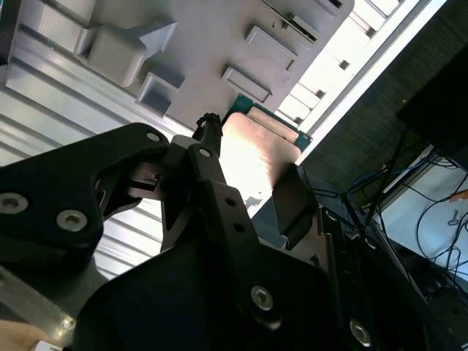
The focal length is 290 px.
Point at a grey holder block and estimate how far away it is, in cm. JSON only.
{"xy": [259, 38], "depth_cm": 29.0}
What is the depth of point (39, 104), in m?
0.35
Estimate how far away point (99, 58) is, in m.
0.18
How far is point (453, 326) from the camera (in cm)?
154.9
